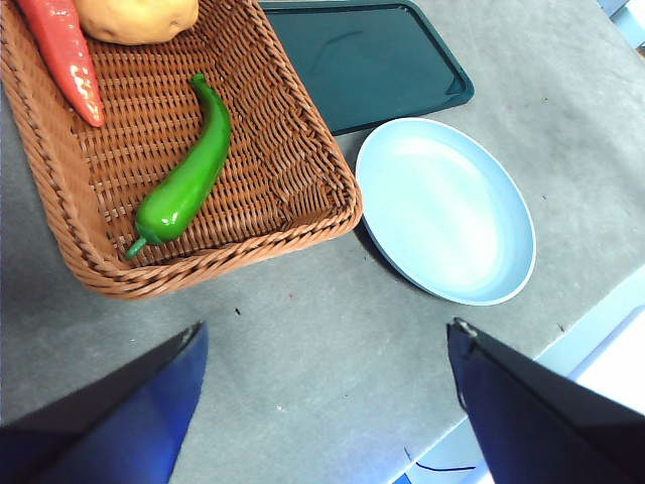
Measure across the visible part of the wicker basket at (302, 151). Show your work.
Physical span ≈ 19.8 cm
Edge pixels: (31, 164), (298, 76)
Span in pixels = √((298 - 31)² + (164 - 76)²) = 281 px
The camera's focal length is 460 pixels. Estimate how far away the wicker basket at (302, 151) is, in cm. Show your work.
Distance = focal length · physical span / span in pixels = 460 · 19.8 / 281 = 32.4 cm
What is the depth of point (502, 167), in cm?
48.3
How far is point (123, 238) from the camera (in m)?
0.304
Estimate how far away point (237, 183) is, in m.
0.357
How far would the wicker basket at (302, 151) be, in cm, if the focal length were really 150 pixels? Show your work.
Distance = focal length · physical span / span in pixels = 150 · 19.8 / 281 = 10.6 cm
